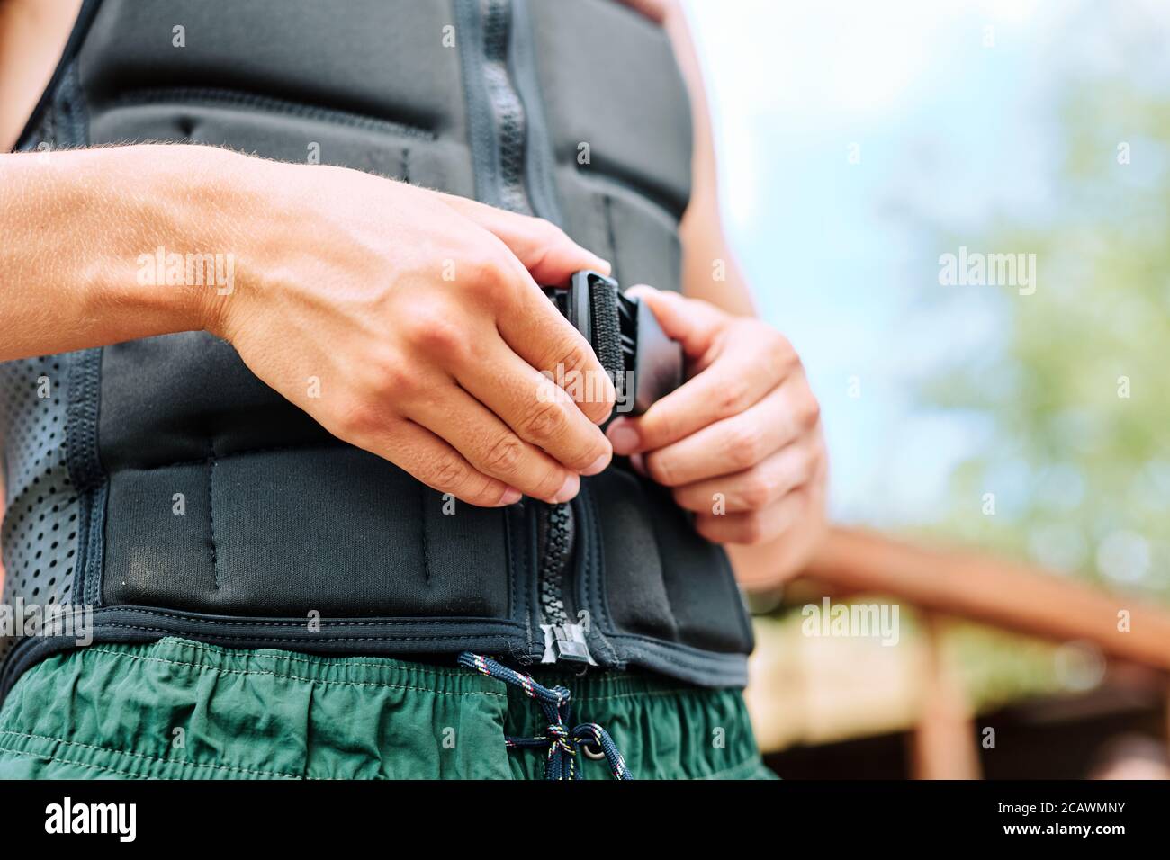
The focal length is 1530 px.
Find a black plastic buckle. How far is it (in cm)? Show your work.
Location: (621, 339)
Edges: (572, 276), (666, 394)
Size in the image = √((666 - 572)² + (394 - 276)²) = 151 px
Physical size ≈ 5.0 cm
Distance from the camera = focal length × physical size / size in the image = 1530 × 5.0 / 151 = 50.7 cm
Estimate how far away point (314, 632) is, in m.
0.470
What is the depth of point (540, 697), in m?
0.490
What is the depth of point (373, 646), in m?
0.473
